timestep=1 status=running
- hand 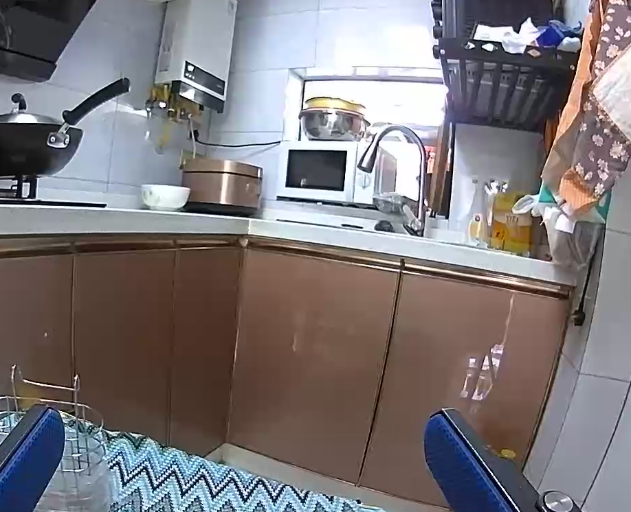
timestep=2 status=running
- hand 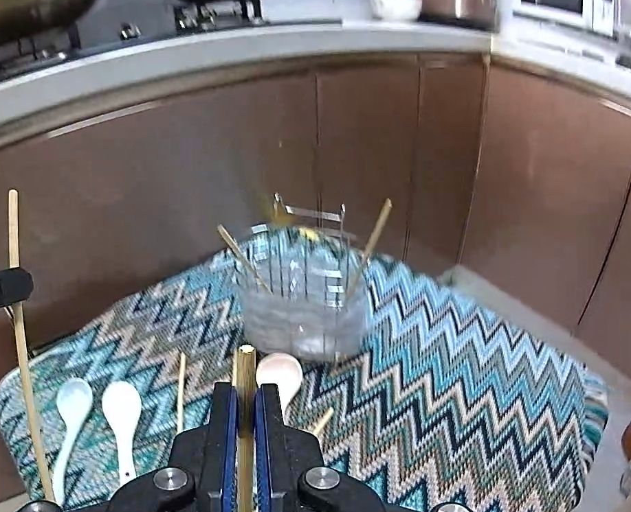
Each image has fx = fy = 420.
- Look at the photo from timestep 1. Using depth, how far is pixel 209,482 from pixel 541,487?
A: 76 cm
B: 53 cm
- A
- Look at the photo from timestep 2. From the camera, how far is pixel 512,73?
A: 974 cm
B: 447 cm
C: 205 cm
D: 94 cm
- D
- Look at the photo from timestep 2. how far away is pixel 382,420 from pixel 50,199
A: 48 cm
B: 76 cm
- A
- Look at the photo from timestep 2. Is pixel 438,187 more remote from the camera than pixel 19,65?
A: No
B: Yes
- B
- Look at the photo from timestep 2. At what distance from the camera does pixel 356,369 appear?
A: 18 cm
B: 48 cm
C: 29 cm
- B
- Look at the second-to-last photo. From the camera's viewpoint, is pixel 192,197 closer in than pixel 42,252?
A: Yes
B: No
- B
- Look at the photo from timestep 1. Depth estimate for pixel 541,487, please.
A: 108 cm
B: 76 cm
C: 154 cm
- B
